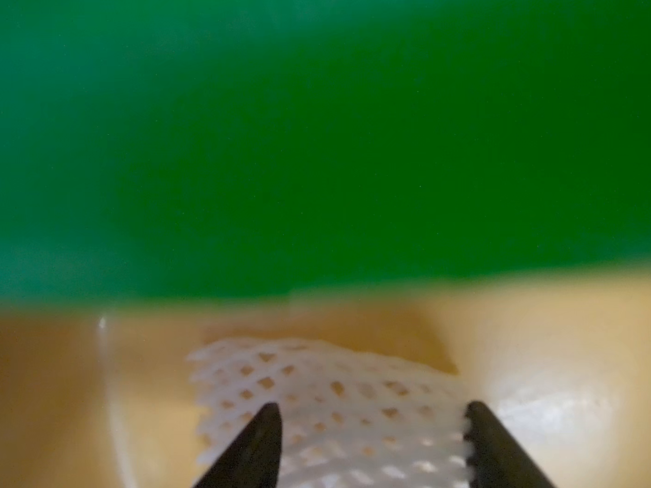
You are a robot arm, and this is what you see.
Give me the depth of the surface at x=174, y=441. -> Approximately 5.0 inches.
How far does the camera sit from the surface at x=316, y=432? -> Approximately 3.9 inches.
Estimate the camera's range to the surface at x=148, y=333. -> Approximately 5.0 inches.
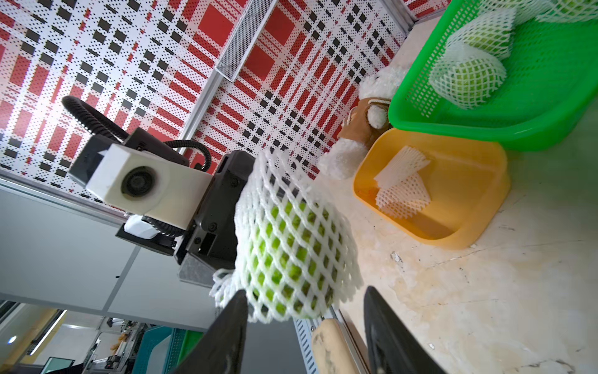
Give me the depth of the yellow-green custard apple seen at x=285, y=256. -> Approximately 4.5 inches.
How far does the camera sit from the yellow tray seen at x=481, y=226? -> Approximately 11.1 inches.
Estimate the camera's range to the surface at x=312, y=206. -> Approximately 4.7 inches.
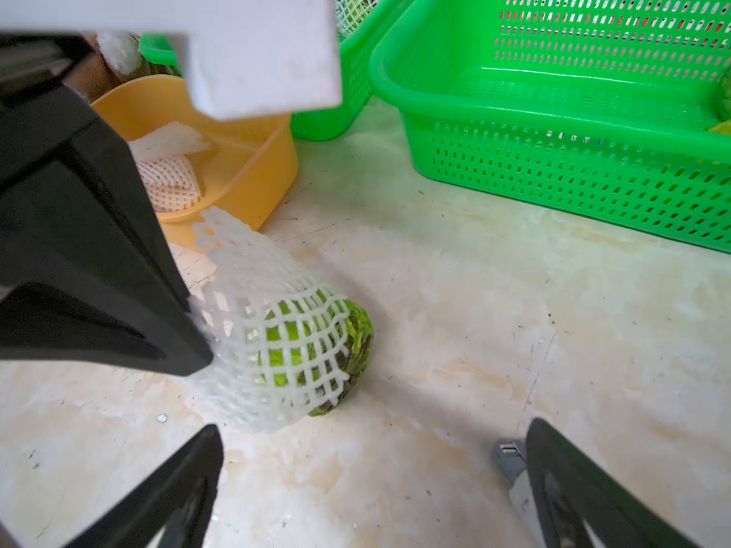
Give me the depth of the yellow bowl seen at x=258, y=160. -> Approximately 10.0 inches.
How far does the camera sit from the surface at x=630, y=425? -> Approximately 7.2 inches.
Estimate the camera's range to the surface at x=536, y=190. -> Approximately 9.9 inches.
